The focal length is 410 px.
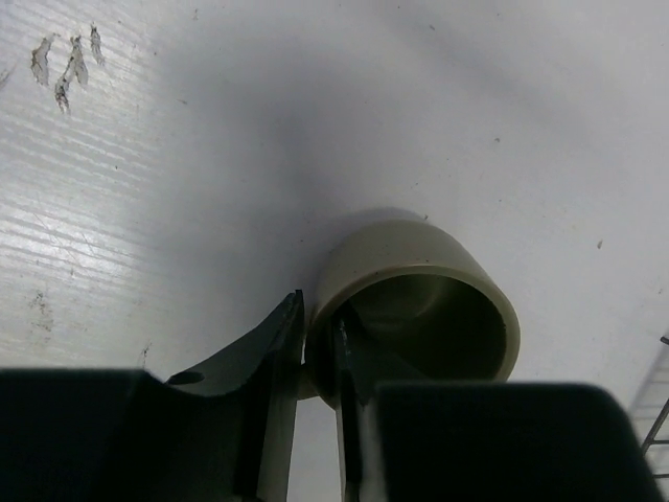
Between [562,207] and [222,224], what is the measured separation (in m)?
0.159

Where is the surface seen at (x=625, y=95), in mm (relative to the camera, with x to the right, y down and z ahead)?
(133, -72, 183)

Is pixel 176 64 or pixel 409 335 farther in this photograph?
pixel 409 335

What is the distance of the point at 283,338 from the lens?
10.0 cm

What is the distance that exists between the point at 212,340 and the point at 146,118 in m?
0.088

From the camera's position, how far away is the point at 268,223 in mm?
156

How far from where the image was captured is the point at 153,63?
0.128 metres

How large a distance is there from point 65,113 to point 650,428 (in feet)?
1.275

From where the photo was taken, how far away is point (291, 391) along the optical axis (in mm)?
112

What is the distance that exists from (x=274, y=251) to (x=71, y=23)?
95mm

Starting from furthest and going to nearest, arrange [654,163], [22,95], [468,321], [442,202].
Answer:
[654,163], [442,202], [468,321], [22,95]

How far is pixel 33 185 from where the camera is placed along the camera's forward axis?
13.0 cm

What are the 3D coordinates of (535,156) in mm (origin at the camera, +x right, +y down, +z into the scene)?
(90, -43, 181)

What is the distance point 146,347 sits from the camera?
0.160 m

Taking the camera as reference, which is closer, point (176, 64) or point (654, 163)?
point (176, 64)

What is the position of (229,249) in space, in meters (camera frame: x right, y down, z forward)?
(-0.039, -0.002, 0.156)

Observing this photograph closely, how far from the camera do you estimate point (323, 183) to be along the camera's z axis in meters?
0.157

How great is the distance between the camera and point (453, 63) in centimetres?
15.5

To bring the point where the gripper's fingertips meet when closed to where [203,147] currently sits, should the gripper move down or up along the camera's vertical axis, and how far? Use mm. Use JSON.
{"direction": "up", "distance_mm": 54}

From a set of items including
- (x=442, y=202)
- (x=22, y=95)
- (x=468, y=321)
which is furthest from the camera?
(x=442, y=202)

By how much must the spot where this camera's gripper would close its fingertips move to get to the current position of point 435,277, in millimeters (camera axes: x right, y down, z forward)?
(47, -8, 14)

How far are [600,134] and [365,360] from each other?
172 mm

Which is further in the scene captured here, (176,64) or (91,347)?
(91,347)

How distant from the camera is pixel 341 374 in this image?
7.9 cm

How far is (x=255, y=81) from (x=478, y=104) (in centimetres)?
8.9

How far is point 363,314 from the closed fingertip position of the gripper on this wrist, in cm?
2.8

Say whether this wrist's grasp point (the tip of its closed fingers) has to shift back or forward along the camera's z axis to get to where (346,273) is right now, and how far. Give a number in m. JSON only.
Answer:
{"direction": "back", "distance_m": 0.023}
